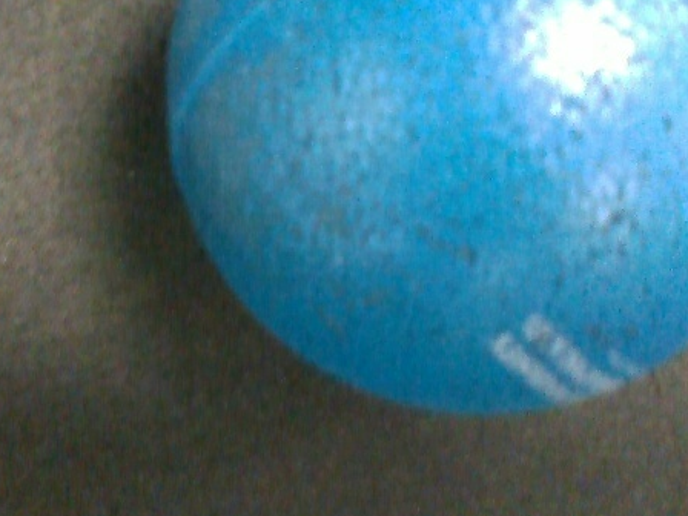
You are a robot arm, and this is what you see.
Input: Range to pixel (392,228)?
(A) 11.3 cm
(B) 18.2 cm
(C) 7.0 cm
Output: (C) 7.0 cm
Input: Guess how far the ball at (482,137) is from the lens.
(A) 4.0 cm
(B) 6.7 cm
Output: (B) 6.7 cm
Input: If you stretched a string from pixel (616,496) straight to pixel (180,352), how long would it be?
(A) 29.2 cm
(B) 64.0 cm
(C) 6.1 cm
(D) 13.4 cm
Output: (C) 6.1 cm
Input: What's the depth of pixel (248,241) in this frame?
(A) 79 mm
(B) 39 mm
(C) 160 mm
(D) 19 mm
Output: (A) 79 mm
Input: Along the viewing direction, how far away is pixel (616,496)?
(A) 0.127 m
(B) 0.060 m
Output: (A) 0.127 m
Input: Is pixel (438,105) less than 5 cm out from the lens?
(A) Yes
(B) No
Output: (B) No
